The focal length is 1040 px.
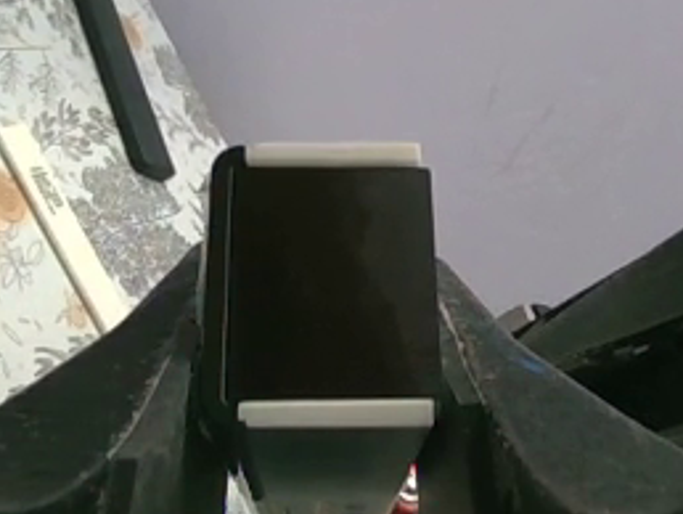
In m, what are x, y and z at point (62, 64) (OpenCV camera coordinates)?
(-0.169, -0.117, 0.620)

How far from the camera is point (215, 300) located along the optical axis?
102 millimetres

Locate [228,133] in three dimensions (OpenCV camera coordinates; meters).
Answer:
(-0.094, -0.104, 0.864)

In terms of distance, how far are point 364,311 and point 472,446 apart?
0.023 metres

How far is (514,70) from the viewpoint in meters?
0.799

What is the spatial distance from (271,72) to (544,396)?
2.546 feet

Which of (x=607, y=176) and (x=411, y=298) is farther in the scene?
(x=607, y=176)

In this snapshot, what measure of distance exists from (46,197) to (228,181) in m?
0.443

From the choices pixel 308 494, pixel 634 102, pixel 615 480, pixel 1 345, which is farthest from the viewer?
pixel 634 102

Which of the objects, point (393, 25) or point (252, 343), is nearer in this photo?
point (252, 343)

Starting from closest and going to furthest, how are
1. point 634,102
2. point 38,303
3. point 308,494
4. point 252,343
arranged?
point 252,343, point 308,494, point 38,303, point 634,102

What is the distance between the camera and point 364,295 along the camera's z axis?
0.101m

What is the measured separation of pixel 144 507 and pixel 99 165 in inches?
21.60

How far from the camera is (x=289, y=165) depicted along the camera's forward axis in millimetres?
105

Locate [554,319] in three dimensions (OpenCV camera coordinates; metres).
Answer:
(0.045, 0.013, 0.224)

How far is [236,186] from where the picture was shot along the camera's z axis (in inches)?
4.12

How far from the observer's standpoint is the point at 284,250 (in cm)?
10.3

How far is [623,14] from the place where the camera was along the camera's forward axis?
2.535 feet

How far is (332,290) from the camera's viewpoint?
101 mm

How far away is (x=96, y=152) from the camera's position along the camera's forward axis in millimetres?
607

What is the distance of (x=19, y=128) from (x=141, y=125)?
0.133 m

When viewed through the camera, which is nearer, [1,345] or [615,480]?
[615,480]

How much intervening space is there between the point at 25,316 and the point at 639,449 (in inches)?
16.51
